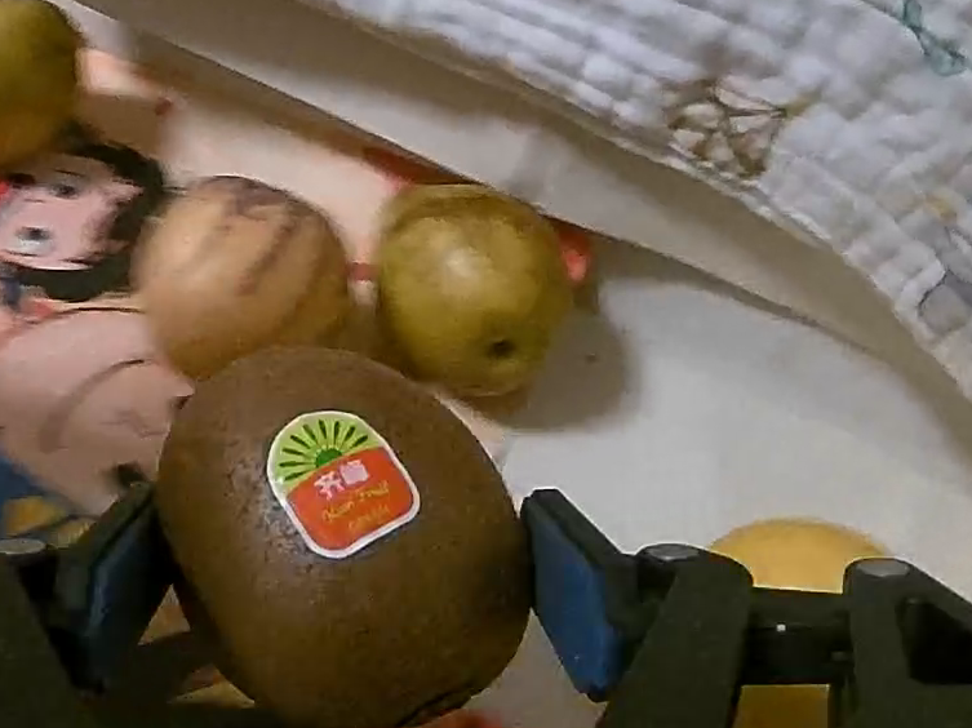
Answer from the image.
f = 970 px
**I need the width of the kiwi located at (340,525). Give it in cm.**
4.5

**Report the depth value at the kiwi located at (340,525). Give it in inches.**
4.6

